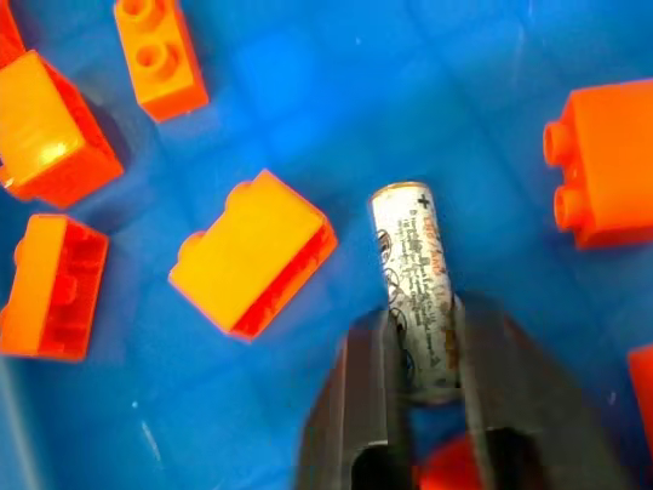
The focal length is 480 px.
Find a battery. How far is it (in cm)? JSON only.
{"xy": [420, 297], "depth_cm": 9.7}
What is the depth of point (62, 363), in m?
0.12
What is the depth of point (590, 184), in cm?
9.5
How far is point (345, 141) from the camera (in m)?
0.12
